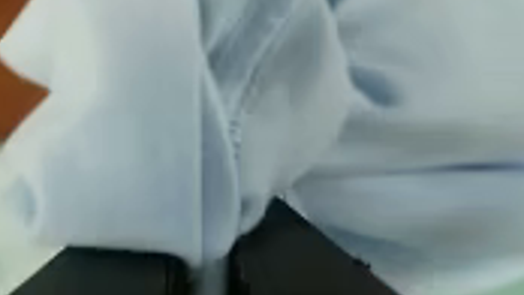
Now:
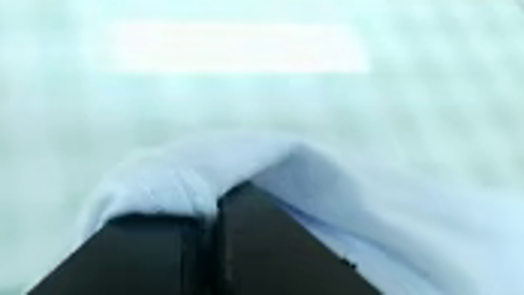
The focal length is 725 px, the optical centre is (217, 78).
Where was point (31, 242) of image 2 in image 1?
out of view
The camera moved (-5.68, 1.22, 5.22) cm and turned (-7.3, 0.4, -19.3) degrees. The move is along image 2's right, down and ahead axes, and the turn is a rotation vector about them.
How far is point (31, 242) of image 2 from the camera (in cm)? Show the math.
Same point in image 1: out of view, so can't triangulate
Estimated depth ≈ 60.7 cm
